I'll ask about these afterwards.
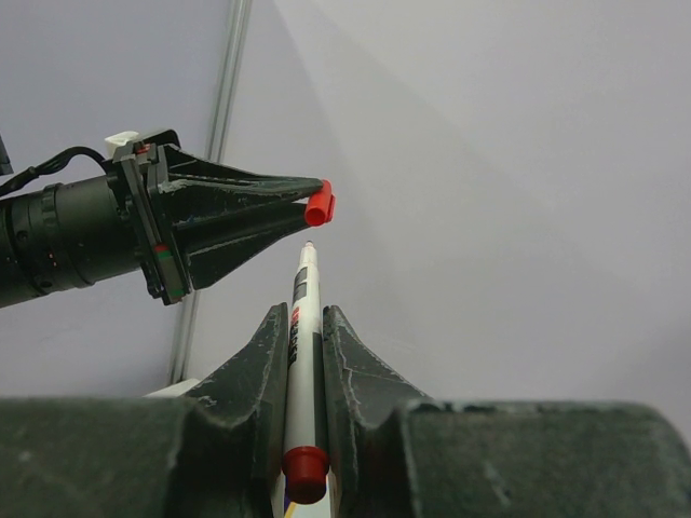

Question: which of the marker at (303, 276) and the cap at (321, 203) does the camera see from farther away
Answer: The cap.

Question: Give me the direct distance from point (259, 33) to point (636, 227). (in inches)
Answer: About 29.9 inches.

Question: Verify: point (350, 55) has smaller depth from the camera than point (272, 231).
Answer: Nope.

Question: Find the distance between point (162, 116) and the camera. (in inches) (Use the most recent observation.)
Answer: About 32.3 inches.

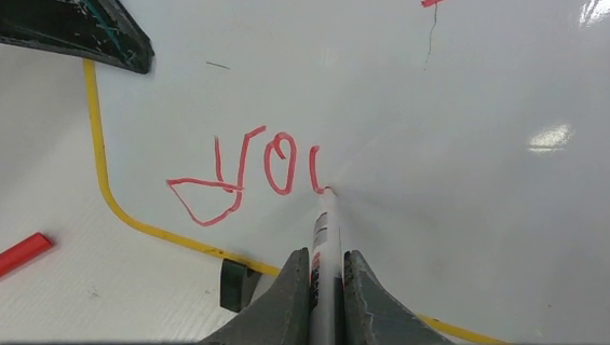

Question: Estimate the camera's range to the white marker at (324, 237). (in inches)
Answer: About 6.6 inches.

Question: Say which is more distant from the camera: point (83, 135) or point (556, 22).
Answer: Point (83, 135).

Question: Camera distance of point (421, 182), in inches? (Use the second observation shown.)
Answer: About 8.5 inches.

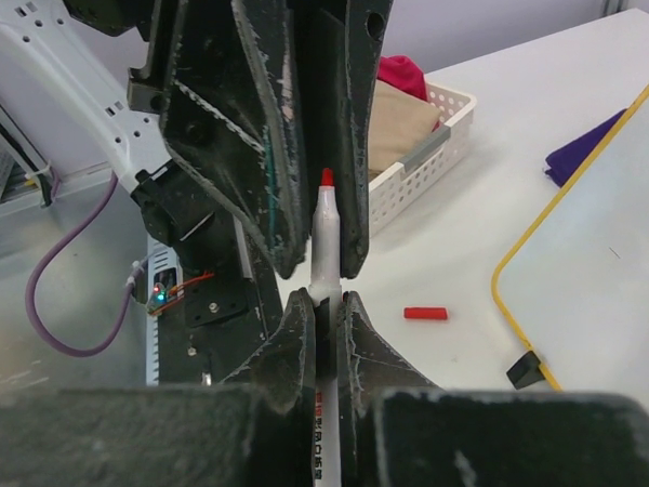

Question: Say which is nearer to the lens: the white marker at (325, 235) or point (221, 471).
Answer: Point (221, 471).

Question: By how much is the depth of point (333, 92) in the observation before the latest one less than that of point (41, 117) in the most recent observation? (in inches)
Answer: 19.2 inches.

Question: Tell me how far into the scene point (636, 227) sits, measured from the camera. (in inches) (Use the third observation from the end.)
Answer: About 27.5 inches.

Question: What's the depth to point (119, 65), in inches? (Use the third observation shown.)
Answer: About 27.5 inches.

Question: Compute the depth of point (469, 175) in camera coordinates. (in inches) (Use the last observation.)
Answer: About 23.2 inches.

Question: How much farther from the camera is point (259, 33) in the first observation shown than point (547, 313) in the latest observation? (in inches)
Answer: 22.0 inches.

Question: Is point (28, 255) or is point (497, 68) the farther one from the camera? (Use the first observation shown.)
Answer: Point (497, 68).

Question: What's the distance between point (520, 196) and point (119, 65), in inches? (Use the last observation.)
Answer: About 23.4 inches.

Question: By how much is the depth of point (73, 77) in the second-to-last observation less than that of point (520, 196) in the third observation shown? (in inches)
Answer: 7.5 inches.

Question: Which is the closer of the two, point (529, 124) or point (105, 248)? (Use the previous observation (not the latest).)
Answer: Point (529, 124).

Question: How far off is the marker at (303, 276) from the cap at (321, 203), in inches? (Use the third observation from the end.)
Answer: About 2.9 inches.

